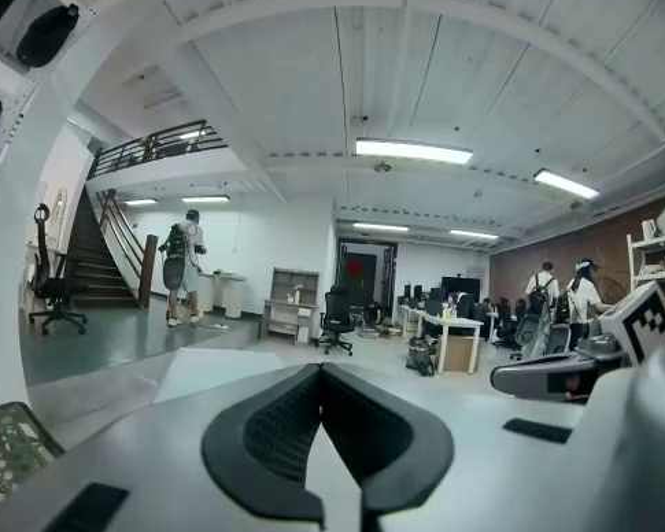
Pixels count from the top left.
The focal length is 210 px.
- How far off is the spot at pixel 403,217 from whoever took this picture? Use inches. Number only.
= 183.7
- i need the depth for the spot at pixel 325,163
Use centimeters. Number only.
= 273.3
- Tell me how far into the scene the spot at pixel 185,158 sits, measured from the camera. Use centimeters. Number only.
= 295.2
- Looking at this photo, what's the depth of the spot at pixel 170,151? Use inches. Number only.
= 127.6
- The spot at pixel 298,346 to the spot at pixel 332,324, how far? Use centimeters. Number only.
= 69.8
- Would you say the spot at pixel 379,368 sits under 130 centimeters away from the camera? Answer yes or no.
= No.
